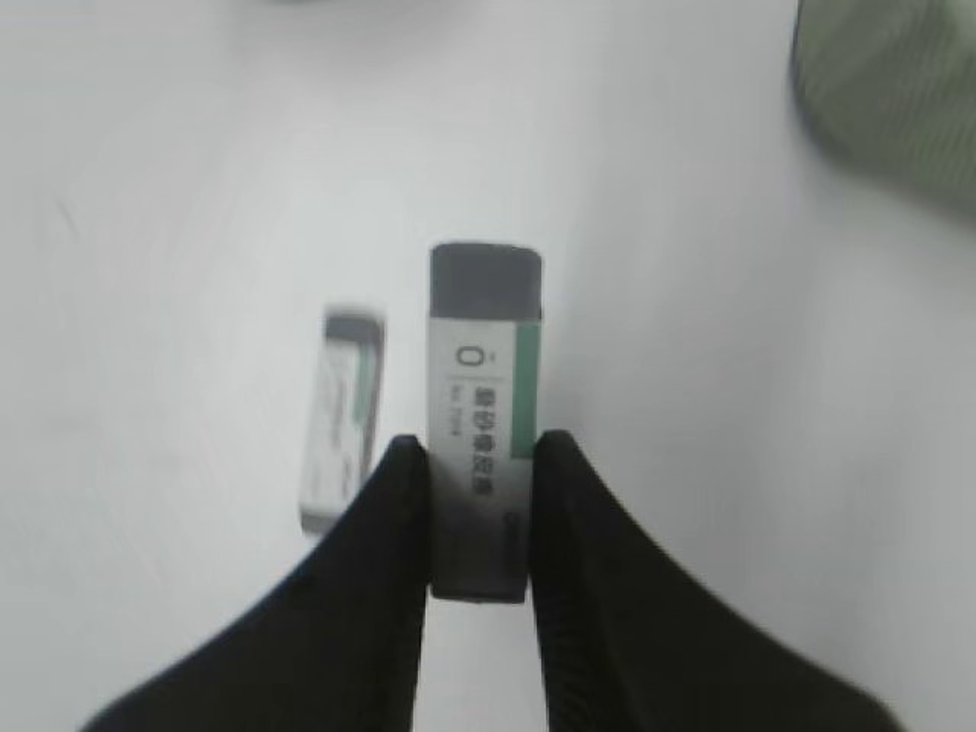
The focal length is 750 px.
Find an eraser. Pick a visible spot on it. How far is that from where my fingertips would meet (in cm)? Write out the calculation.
Where the fingertips would meet: pixel (483, 495), depth ≈ 12.1 cm
Eraser: pixel (485, 383), depth ≈ 10.3 cm
Forward = object depth - fingertip depth = 10.3 - 12.1 = -1.8 cm
Right of the fingertips ≈ 0.0 cm
Down from the fingertips ≈ -1.9 cm
Distance = √(forward² + right² + down²) = √((-1.8)² + 0.0² + (-1.9)²) = 2.6 cm
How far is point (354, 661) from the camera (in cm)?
6.4
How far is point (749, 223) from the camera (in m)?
0.22
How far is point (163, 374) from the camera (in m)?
0.22
